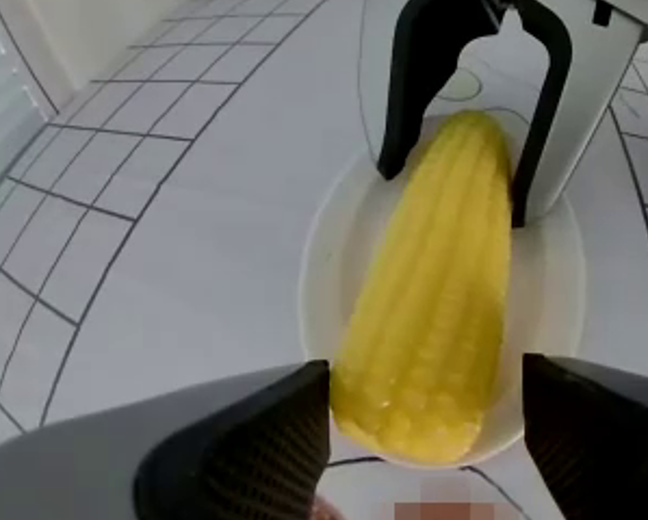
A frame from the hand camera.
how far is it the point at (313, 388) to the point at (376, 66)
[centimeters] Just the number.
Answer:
12.2
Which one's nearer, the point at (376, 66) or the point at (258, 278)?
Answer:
point at (376, 66)
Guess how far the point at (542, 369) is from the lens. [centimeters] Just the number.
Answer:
7.6
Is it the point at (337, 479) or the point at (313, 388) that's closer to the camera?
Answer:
point at (313, 388)
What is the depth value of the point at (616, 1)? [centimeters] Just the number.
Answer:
5.7
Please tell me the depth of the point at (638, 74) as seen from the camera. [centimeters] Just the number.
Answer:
17.1
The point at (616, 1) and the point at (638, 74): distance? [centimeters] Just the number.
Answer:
22.6
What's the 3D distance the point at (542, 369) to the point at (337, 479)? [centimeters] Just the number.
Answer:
7.9
